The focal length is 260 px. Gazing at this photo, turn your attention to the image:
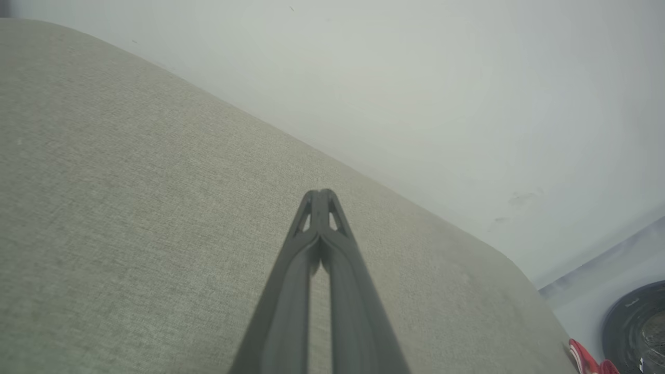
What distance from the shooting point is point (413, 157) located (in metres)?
0.70

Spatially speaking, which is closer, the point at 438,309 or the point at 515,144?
the point at 438,309

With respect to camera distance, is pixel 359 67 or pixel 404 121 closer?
pixel 359 67

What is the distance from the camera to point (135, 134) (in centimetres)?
24.0

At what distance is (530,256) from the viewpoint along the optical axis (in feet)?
3.10

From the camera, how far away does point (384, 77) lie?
58.5 cm

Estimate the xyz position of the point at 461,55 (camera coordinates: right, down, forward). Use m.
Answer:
(0.291, -0.278, 0.561)

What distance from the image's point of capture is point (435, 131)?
660mm

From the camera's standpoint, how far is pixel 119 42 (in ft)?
1.76

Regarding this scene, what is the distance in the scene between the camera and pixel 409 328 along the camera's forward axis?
0.25m

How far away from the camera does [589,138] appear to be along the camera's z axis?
67.8cm

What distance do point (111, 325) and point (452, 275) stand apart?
38.8cm

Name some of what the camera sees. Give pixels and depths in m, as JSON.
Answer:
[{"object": "garment", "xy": [584, 359], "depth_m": 0.396}]

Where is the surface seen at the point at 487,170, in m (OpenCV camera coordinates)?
(0.450, -0.027, 0.728)

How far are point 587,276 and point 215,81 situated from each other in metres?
1.46

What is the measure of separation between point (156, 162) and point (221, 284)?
0.423 feet

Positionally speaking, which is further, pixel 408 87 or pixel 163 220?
pixel 408 87

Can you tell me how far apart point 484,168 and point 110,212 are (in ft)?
2.66
